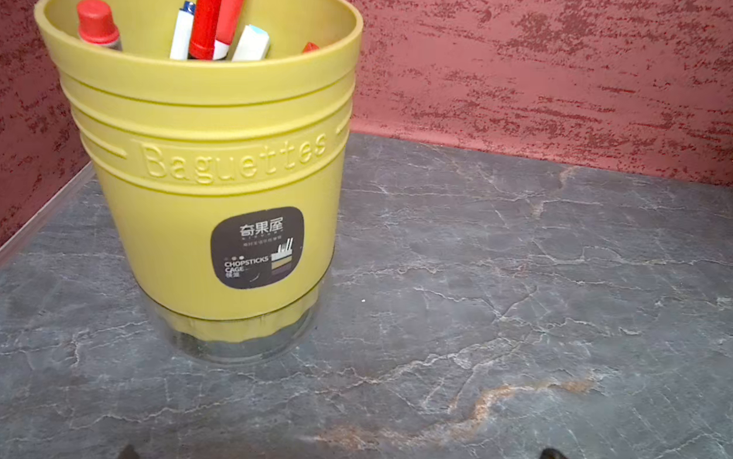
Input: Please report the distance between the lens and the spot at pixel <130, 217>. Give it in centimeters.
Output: 14.7
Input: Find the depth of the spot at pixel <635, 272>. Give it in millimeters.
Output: 319
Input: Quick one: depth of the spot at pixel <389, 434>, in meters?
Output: 0.198
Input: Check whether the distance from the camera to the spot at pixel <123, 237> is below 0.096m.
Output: nope
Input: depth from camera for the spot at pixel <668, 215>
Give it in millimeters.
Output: 383
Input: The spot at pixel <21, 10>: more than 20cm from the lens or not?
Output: yep
